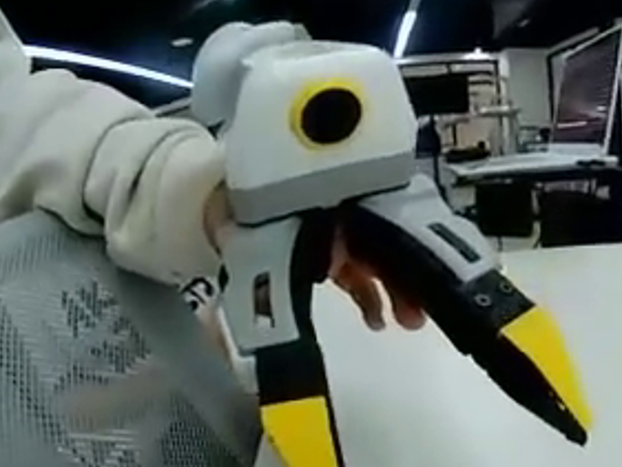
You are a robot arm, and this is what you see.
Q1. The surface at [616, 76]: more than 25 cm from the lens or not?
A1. Yes.

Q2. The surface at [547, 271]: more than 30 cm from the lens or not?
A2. Yes.

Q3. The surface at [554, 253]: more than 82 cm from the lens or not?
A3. No.

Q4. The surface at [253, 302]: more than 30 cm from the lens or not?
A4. No.

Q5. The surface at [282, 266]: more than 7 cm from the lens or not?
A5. Yes.

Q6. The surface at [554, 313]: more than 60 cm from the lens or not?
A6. No.

